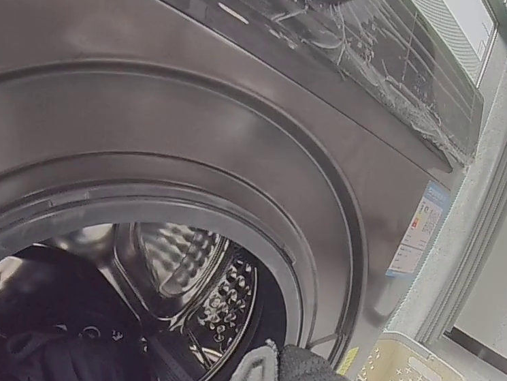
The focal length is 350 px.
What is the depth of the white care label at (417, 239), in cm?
39.3
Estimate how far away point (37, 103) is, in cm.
15.2
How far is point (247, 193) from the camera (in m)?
0.242
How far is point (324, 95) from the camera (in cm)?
23.9
